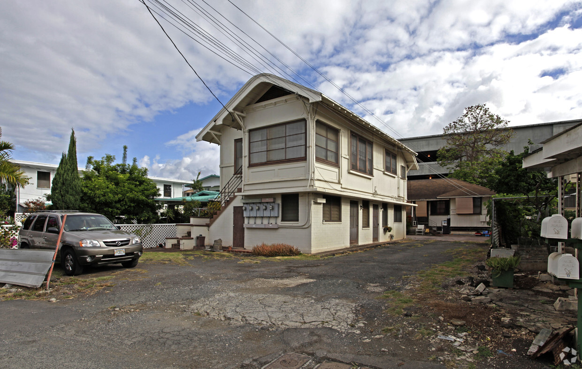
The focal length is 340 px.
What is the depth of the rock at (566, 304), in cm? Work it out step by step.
Edges: (553, 304), (577, 304)
Physical span: about 37.5 cm
Apparent span = 577 - 553 = 24 px
Distance from the camera = focal length * physical span / apparent span = 340 * 37.5 / 24 = 531.2 cm
